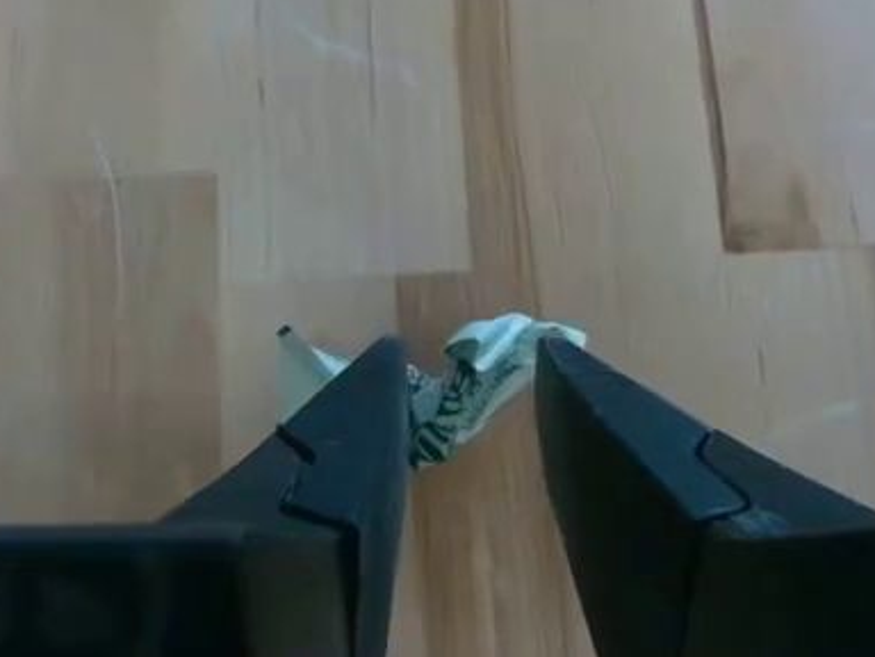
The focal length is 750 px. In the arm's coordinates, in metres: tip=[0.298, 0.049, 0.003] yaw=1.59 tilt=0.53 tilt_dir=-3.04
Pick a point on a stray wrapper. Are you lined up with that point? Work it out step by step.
Stray wrapper: pixel (491, 350)
Where the gripper would land: (485, 380)
Offset right in the image ≈ 0.001 m
Offset up in the image ≈ 0.005 m
Image right, in the arm's axes = (cos(yaw), sin(yaw)) = (cos(1.59), sin(1.59)) = (-0.019, 1.000)
Image up, in the arm's axes = (-sin(yaw), cos(yaw)) = (-1.000, -0.019)
Move = offset right * image right + offset up * image up = 0.001 * (-0.019, 1.000) + 0.005 * (-1.000, -0.019) = (-0.005, 0.001) m
New position = tip + move = (0.298, 0.049) + (-0.005, 0.001) = (0.293, 0.050) m
Length of the move = sqrt((-0.005)^2 + 0.001^2) = 0.005 m
Lined up (within 0.02 m)? 0.005 < 0.02, so yes
